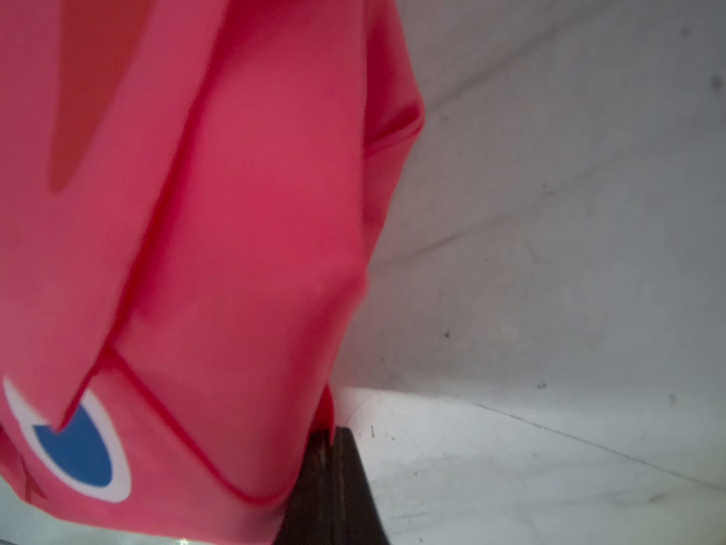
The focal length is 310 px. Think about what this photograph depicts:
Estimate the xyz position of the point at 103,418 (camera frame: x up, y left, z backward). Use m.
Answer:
(-0.037, 0.071, -0.077)

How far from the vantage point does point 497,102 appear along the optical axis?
0.08 m

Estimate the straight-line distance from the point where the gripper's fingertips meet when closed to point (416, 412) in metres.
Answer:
0.03

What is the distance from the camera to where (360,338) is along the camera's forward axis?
105 mm

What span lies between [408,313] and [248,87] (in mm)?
72

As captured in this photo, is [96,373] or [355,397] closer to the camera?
[96,373]

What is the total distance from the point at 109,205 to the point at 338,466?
0.253 feet

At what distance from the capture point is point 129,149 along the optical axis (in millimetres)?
57

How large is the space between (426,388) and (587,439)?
51 millimetres

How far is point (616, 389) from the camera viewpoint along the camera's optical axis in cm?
9.7

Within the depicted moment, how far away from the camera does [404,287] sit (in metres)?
0.10

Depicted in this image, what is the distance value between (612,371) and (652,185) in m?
0.05

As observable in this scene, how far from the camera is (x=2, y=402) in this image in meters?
0.09

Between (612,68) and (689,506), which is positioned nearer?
(612,68)

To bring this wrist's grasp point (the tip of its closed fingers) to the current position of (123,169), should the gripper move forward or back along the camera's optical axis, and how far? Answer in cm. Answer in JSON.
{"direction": "back", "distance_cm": 3.7}

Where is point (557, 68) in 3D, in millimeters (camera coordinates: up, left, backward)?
(43, -44, -74)

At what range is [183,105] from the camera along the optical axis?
5.5 centimetres

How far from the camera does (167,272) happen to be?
0.06 metres

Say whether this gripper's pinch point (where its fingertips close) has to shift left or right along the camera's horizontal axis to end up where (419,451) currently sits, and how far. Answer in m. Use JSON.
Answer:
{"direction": "right", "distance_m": 0.029}

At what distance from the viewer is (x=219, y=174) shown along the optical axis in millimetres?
59

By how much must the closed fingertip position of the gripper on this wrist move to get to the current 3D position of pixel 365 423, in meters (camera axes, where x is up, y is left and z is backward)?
(-0.003, -0.009, -0.022)

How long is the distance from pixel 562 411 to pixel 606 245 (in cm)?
5.0

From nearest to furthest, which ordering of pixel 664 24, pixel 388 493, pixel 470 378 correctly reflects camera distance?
pixel 664 24
pixel 470 378
pixel 388 493

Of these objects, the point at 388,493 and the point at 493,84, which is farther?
the point at 388,493

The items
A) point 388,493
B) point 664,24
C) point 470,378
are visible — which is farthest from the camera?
point 388,493

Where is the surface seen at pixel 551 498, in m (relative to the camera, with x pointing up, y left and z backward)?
(-0.074, -0.065, -0.113)
